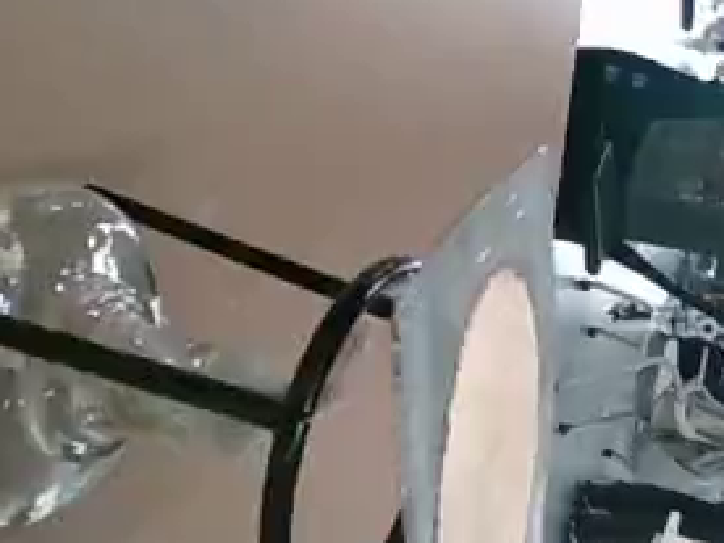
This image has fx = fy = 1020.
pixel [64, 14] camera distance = 289 mm
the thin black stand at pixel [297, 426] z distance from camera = 178 mm
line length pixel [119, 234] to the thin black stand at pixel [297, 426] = 92 mm
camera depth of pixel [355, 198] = 472 mm
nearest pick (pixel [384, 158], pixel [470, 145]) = Pixel [384, 158]
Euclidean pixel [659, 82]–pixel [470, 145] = 1315 mm
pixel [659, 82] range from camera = 1794 mm
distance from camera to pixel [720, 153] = 1748 mm
